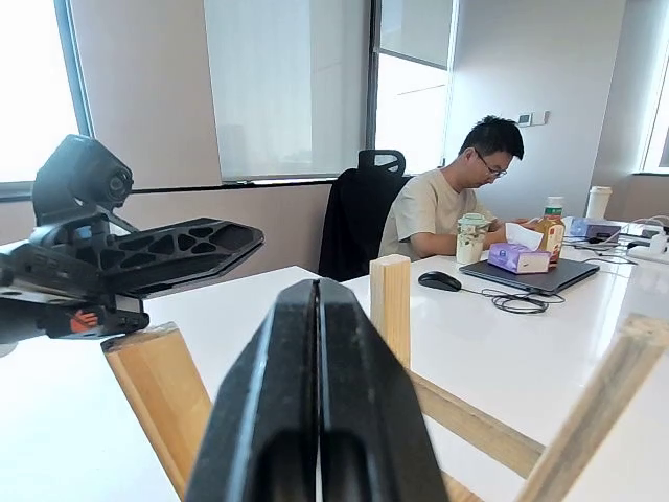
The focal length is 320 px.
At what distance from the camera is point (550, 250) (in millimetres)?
821

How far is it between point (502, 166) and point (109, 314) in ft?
3.954

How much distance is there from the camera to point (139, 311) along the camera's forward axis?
0.190 meters

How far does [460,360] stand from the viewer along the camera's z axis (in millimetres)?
484

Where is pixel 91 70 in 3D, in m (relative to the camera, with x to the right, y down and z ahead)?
(-0.821, -0.693, 1.097)

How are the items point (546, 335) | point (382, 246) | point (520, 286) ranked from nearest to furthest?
point (546, 335) < point (520, 286) < point (382, 246)

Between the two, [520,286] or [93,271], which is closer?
[93,271]

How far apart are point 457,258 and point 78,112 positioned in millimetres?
1403

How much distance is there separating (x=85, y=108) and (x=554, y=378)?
152.3cm

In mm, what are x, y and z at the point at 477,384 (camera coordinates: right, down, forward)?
(203, 156, 431)

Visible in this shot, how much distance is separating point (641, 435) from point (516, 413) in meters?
0.123

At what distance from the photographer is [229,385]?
0.062 m

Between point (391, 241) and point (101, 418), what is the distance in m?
1.138

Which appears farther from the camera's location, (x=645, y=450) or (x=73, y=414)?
(x=73, y=414)

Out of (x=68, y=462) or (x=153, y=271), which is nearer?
(x=153, y=271)

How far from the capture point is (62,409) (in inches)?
16.43

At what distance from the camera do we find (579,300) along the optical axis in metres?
0.657

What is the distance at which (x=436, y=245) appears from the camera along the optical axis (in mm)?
1064

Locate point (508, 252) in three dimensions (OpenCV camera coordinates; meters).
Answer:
(0.464, -0.043, 0.813)

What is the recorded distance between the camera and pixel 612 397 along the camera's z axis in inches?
4.20

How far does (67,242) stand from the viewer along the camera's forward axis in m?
0.178

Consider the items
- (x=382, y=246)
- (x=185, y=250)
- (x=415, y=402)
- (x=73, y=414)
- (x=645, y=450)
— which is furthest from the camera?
(x=382, y=246)

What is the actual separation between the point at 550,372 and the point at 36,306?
55.8 centimetres
